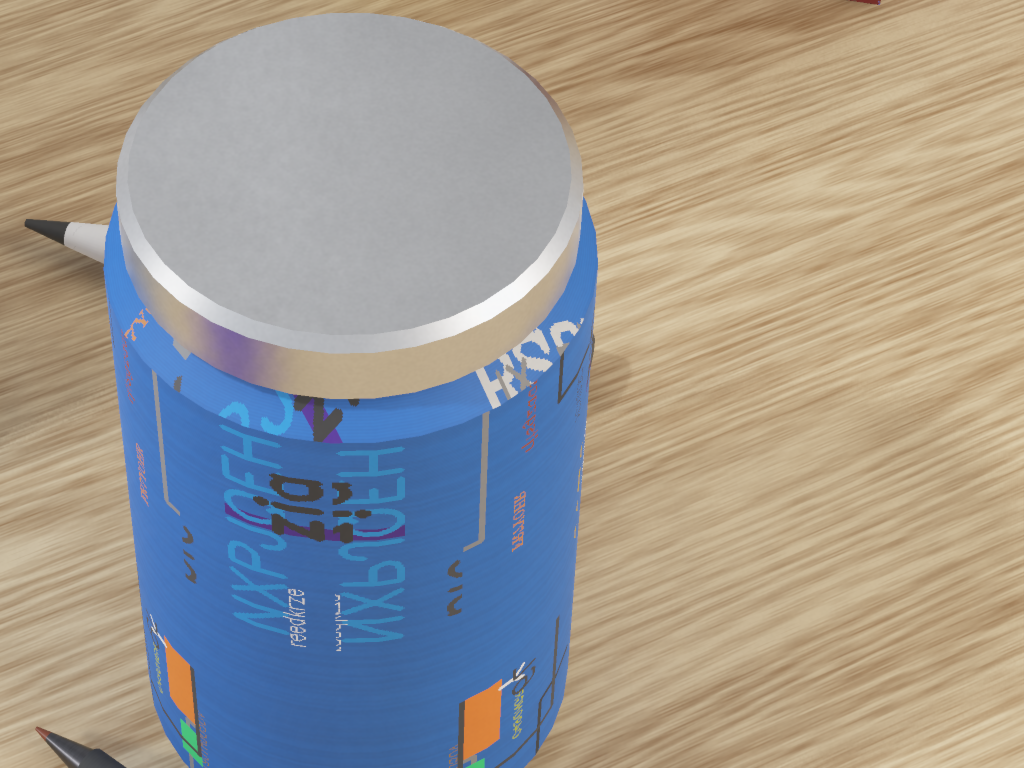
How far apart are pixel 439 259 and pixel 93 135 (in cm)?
23.3

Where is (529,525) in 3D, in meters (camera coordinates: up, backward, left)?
(-0.024, -0.521, -0.003)

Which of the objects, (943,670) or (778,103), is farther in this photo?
(778,103)

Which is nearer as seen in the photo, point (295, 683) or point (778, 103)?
point (295, 683)

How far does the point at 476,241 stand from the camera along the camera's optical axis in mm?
482

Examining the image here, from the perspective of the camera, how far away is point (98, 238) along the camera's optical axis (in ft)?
2.155

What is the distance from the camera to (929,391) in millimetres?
653

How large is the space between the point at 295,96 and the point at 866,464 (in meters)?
0.187

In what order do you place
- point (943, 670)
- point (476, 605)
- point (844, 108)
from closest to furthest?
point (476, 605) → point (943, 670) → point (844, 108)

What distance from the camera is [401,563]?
1.665 feet

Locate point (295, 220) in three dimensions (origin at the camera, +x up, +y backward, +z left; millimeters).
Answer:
(26, -484, 34)

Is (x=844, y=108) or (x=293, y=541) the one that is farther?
(x=844, y=108)

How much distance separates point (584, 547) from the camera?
624 millimetres

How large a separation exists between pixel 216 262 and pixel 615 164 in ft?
0.747

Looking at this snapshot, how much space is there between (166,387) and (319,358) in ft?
0.104

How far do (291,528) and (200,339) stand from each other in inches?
1.55

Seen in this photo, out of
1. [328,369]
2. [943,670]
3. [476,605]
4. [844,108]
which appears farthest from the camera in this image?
[844,108]

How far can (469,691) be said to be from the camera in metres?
0.546

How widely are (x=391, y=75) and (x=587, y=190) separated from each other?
0.610 feet

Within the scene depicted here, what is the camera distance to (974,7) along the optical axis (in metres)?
0.728

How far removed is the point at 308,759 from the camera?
553mm

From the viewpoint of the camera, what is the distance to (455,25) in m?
0.720

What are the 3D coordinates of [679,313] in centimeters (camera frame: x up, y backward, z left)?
(1.5, -66.5, -3.6)
